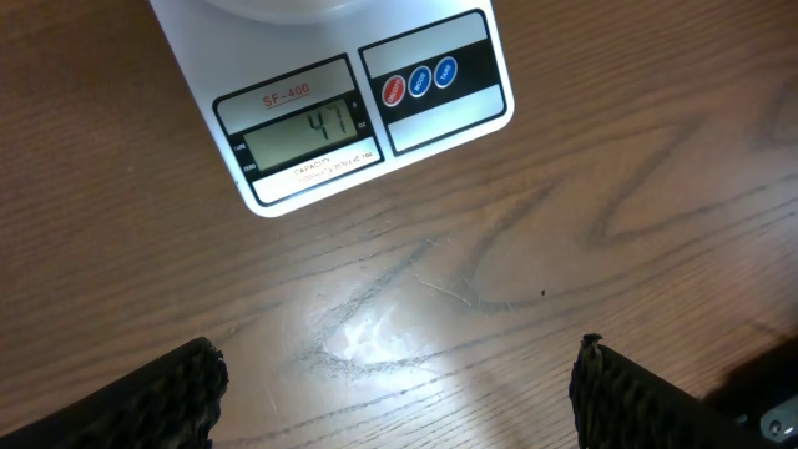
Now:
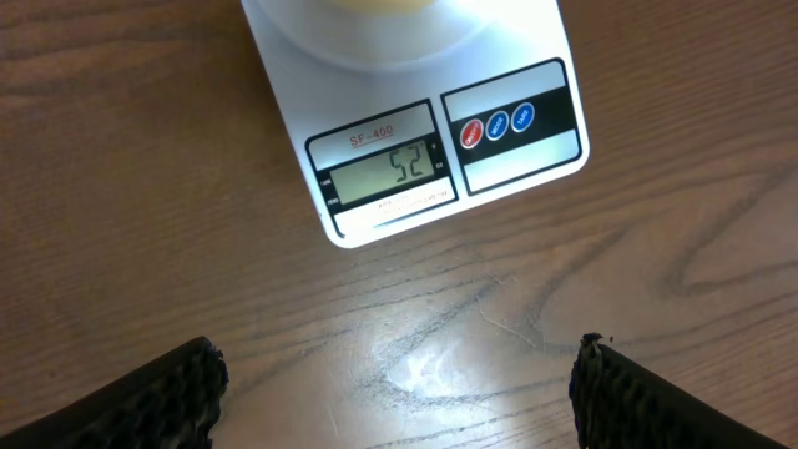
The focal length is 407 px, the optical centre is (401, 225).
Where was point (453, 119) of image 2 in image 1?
[373, 75]
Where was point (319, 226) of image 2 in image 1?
[237, 195]
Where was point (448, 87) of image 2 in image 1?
[366, 41]
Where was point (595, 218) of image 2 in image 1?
[523, 175]
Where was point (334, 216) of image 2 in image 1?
[252, 183]
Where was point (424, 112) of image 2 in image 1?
[342, 68]
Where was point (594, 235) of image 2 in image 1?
[523, 191]
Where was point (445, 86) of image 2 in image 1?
[363, 40]
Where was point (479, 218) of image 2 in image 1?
[407, 180]
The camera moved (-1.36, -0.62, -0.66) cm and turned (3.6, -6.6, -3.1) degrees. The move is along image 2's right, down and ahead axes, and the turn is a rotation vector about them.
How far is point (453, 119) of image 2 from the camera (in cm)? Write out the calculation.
In image 1: (373, 75)
Lens distortion: small
With the camera's turn undone = (373, 75) rotated by (-3.6, 6.6, 3.1) degrees = (427, 103)
Parallax in x = 427 - 453 = -26 px
Pixels from centre = 427 - 401 = 26 px
Depth = (focal length * move right - pixels from centre * move ahead) / parallax = (407 * (-1.36) - 26 * (-0.66)) / (-26) = (-553.52 - (-17.16)) / (-26) = -536.36 / (-26) = 20.6 cm
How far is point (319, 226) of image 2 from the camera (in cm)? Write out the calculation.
In image 1: (237, 195)
Lens distortion: small
With the camera's turn undone = (237, 195) rotated by (-3.6, 6.6, 3.1) degrees = (291, 214)
Parallax in x = 291 - 319 = -28 px
Pixels from centre = 291 - 401 = -110 px
Depth = (focal length * move right - pixels from centre * move ahead) / parallax = (407 * (-1.36) - (-110) * (-0.66)) / (-28) = (-553.52 - 72.6) / (-28) = -626.12 / (-28) = 22.4 cm
